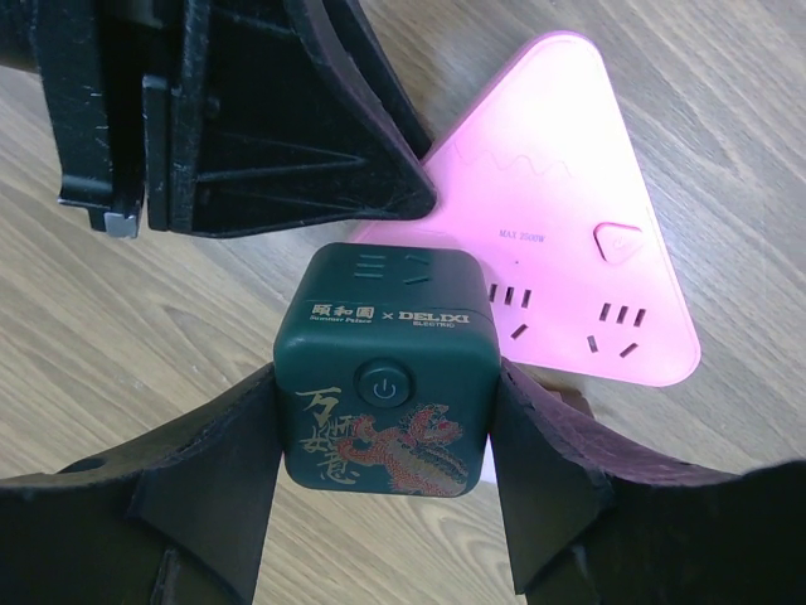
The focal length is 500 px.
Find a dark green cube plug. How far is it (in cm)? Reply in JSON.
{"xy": [387, 358], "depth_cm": 11.9}
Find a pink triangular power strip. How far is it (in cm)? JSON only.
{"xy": [544, 198], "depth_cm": 16.7}
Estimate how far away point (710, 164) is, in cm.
19.5
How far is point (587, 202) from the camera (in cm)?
16.5
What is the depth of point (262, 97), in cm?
11.2
